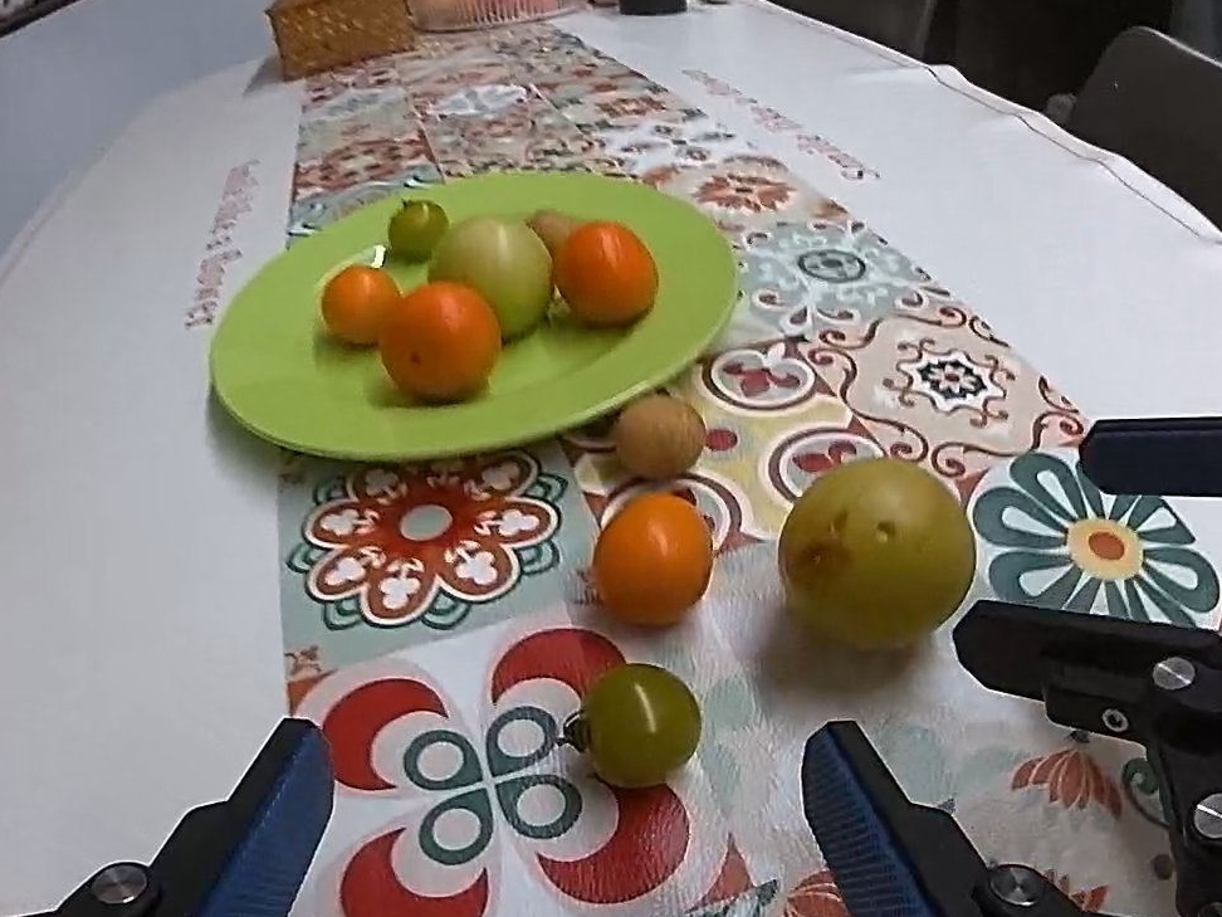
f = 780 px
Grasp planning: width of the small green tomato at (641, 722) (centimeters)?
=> Roughly 2.8 cm.
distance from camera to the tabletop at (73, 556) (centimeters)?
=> The camera is 24.9 cm from the tabletop at (73, 556).
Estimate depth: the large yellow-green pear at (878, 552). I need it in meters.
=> 0.161 m, roughly.
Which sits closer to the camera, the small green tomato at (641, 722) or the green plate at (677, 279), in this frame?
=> The small green tomato is closer to the camera.
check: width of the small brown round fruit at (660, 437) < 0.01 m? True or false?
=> false
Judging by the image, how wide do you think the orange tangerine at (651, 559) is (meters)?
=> Roughly 0.035 m.
